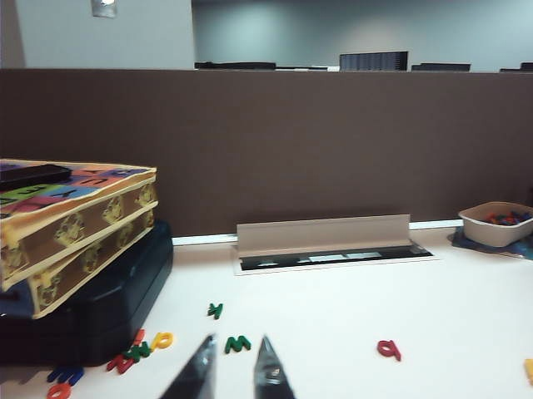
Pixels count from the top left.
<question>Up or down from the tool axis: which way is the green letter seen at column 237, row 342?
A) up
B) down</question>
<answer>B</answer>
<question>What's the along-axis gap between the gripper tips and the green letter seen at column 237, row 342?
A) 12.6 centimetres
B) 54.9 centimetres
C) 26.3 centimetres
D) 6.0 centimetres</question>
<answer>C</answer>
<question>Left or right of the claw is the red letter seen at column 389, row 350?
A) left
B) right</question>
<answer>B</answer>
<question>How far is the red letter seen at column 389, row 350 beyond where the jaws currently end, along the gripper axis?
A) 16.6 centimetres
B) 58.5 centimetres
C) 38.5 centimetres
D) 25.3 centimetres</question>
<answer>D</answer>
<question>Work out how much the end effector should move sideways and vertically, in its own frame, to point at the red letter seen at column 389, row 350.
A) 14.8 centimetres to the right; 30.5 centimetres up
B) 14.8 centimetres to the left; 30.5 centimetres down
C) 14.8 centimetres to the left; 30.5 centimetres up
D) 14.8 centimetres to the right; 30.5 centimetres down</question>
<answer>D</answer>
